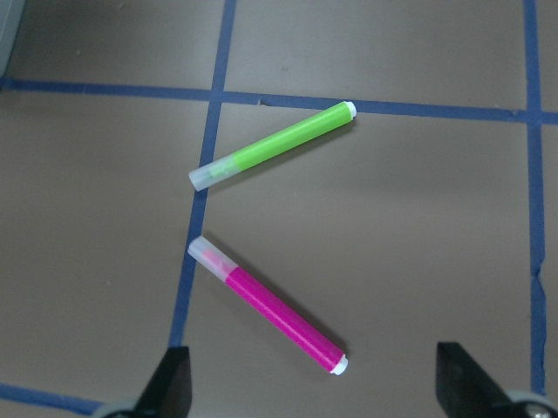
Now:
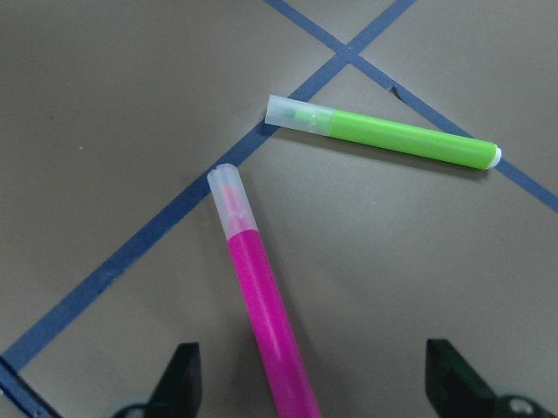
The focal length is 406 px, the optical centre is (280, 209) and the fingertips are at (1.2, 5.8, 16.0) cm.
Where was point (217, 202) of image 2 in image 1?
[204, 264]
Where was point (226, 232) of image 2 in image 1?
[221, 278]
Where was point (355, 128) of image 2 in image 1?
[254, 156]
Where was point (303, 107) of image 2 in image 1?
[213, 166]
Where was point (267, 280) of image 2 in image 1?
[263, 295]
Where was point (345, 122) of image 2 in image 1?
[245, 157]
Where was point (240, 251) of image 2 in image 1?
[235, 286]
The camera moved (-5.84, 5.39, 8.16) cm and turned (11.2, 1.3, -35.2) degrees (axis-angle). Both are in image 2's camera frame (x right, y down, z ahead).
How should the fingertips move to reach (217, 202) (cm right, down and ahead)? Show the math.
Same point in image 1: (204, 264)
Lens distortion: small
With the camera's turn undone = (204, 264) rotated by (-11.2, -1.3, 35.2) degrees = (149, 283)
Disparity in y = 283 − 202 = 81 px
Pixels from centre = 283 − 209 = 74 px
Depth = (focal length × move down − pixels from centre × move ahead) / disparity = (406 × 5.39 − 74 × 8.16) / 81 = (2188.34 − 603.84) / 81 = 1584.5 / 81 = 19.6 cm
Right of the camera = (x − centre x) × depth / focal length = (217 − 280) × 19.6 / 406 = -3.0 cm
Down from the camera = (y − centre y) × depth / focal length = (202 − 209) × 19.6 / 406 = -0.3 cm
From the fingertips = (right, down, depth) − fingertips = (-3.0, -0.3, 19.6) − (1.2, 5.8, 16.0) = (-4.2, -6.1, 3.6) cm
Between the fingers? no
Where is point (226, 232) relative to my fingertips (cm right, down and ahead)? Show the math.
Same point in image 1: (221, 278)
Lens distortion: small
With the camera's turn undone = (221, 278) rotated by (-11.2, -1.3, 35.2) degrees = (155, 306)
Disparity in y = 306 − 232 = 74 px
Pixels from centre = 306 − 209 = 97 px
Depth = (focal length × move down − pixels from centre × move ahead) / disparity = (406 × 5.39 − 97 × 8.16) / 74 = (2188.34 − 791.52) / 74 = 1396.82 / 74 = 18.9 cm
Right of the camera = (x − centre x) × depth / focal length = (226 − 280) × 18.9 / 406 = -2.5 cm
Down from the camera = (y − centre y) × depth / focal length = (232 − 209) × 18.9 / 406 = 1.1 cm
From the fingertips = (right, down, depth) − fingertips = (-2.5, 1.1, 18.9) − (1.2, 5.8, 16.0) = (-3.7, -4.7, 2.9) cm
Between the fingers? no
